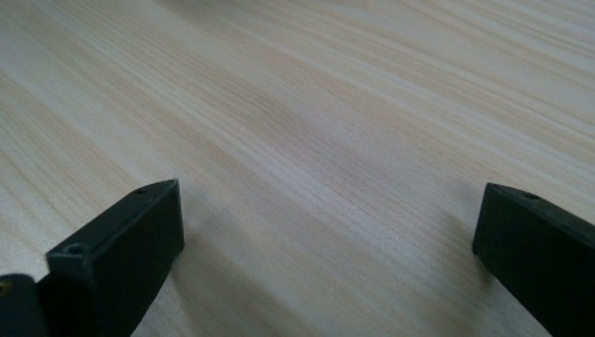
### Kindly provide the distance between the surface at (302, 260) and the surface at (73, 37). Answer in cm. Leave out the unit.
14.8

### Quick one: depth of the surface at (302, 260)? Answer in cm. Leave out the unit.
9.6

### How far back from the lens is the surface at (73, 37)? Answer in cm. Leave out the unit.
14.3

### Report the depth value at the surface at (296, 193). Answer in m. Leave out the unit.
0.106

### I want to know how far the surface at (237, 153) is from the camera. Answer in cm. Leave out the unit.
11.4

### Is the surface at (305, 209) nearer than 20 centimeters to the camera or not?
Yes.

